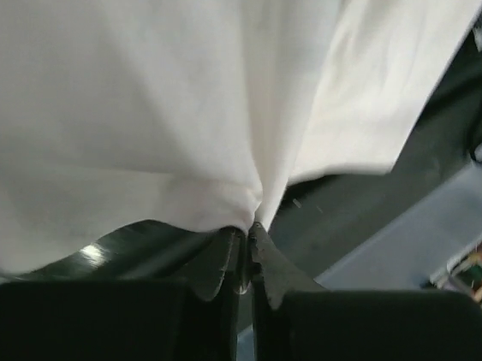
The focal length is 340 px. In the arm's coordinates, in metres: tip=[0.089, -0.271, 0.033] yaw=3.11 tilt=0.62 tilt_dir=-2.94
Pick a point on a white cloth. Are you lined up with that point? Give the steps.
White cloth: pixel (165, 98)
Where the gripper would land if lowered vertically: (219, 197)
Error right in the image: about -0.019 m
Error up in the image: about 0.058 m
Image right, in the arm's axes = (cos(yaw), sin(yaw)) = (cos(3.11), sin(3.11)) = (-1.000, 0.032)
Image up, in the arm's axes = (-sin(yaw), cos(yaw)) = (-0.032, -1.000)
Move = error right * image right + error up * image up = -0.019 * (-1.000, 0.032) + 0.058 * (-0.032, -1.000) = (0.017, -0.059) m
New position = tip + move = (0.089, -0.271) + (0.017, -0.059) = (0.106, -0.330) m
Distance to move = sqrt(0.017^2 + (-0.059)^2) = 0.061 m
Lined up (within 0.02 m)? 0.061 >= 0.02, so no
